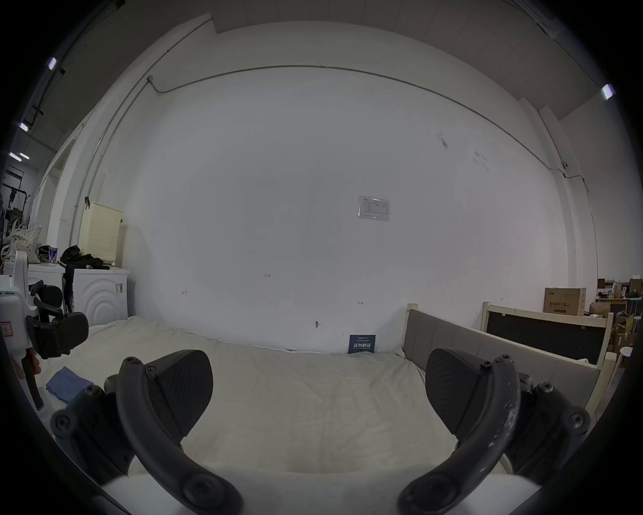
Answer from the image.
**Would you say the spot at (385, 274) is behind the spot at (230, 383), depth-wise, from the camera's view?**
Yes

**how about the spot at (388, 95), is it farther than 2.4 meters from the camera**
No

**Find the distance between the spot at (422, 308) and the camera. (in m) Answer in a sentence.**
That's 1.21 meters.

**Calculate the distance from the spot at (230, 383) to the spot at (422, 308). (in m) Answer in a sentence.**
They're about 1.26 meters apart.

**How far into the scene is the spot at (317, 115), counting from the camera (m)? Tell me briefly.**
Approximately 1.29 meters.

**please estimate depth for the spot at (271, 272)
(in m) Tell me briefly.**
Depth: 1.19 meters.

